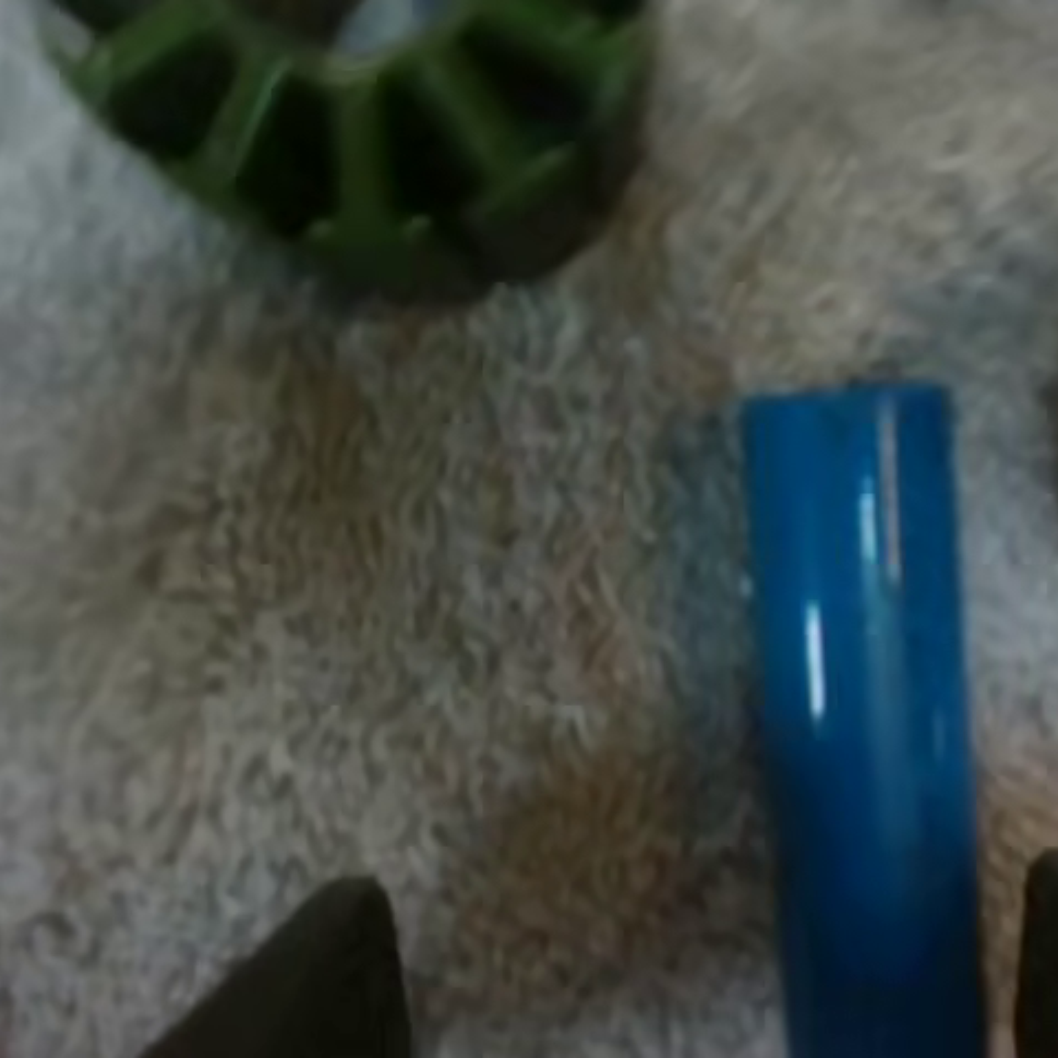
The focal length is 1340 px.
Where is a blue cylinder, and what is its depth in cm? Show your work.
Pixel: (851, 483)
Edges: (761, 730), (966, 718)
Span in the image = sqrt((966 - 761)^2 + (730 - 718)^2) = 205 px
Actual span ≈ 1.7 cm
Depth = focal length * actual span / span in the image = 1340 * 1.7 / 205 = 11.1 cm
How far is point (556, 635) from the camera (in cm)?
11.9
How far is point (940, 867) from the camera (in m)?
0.11
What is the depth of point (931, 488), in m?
0.10
